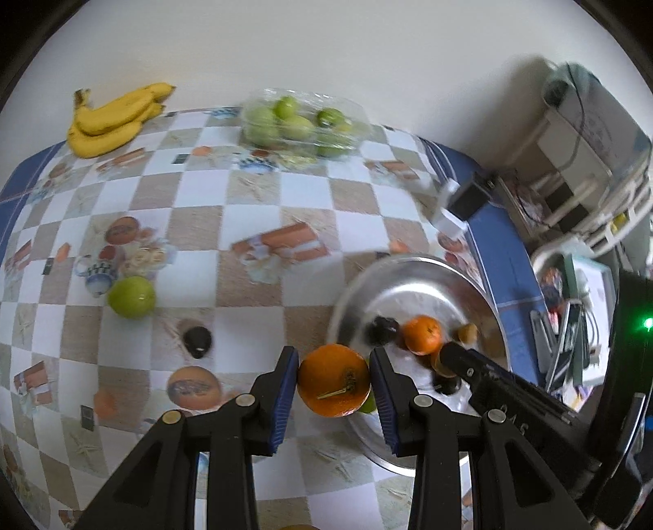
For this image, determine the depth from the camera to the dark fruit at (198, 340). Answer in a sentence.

The z-distance from the camera to the dark fruit at (198, 340) is 0.181 meters.

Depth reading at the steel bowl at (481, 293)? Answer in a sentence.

The range from the camera to the steel bowl at (481, 293) is 0.269 meters.

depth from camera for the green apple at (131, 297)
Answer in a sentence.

The green apple at (131, 297) is at a depth of 0.165 meters.

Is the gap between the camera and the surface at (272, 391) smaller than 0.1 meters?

Yes

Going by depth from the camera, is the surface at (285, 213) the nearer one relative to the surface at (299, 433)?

No

